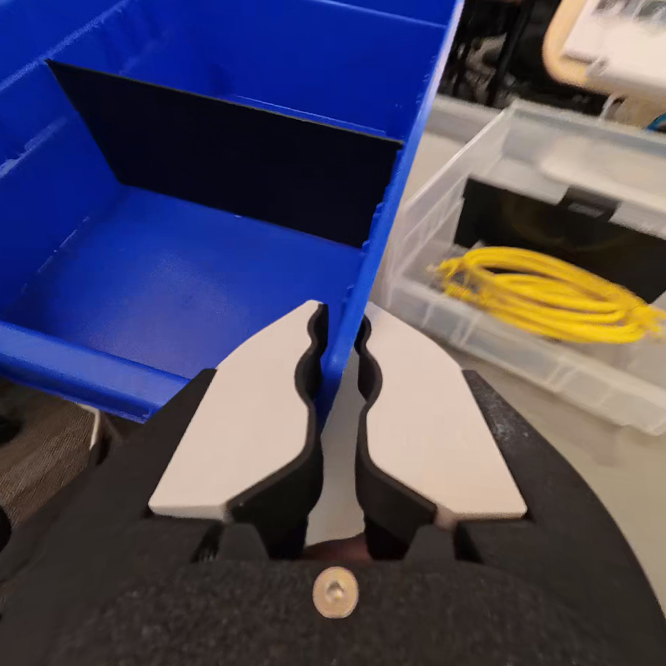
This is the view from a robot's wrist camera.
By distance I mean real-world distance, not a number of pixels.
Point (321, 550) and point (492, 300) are 20.1 cm apart.
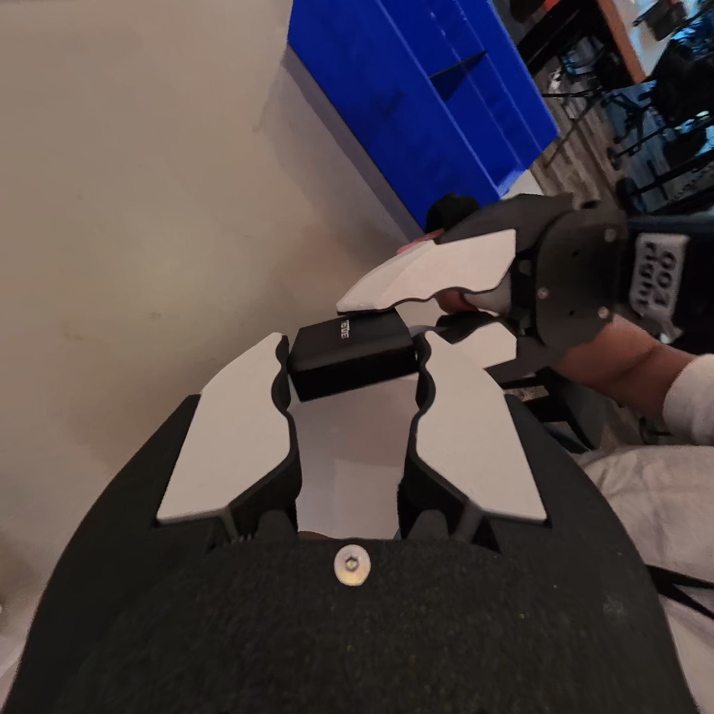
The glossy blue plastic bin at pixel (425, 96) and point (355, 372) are 28.7 cm apart.
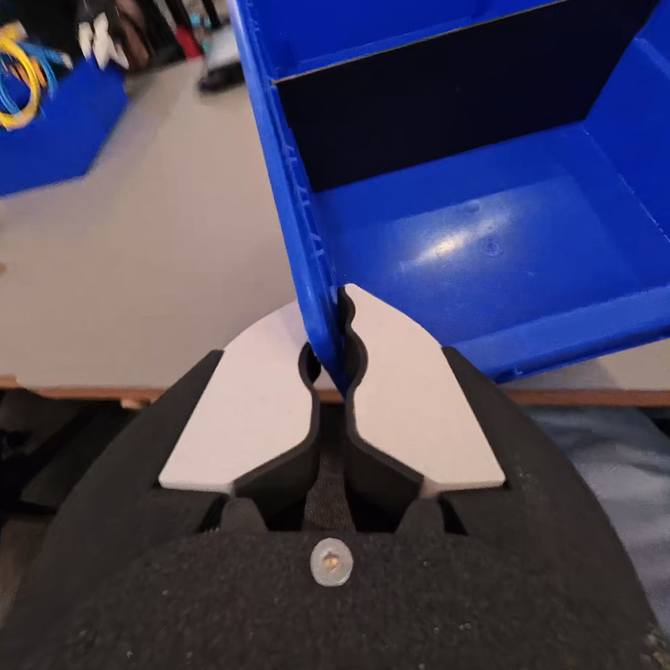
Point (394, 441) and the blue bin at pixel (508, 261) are 16.6 cm apart.
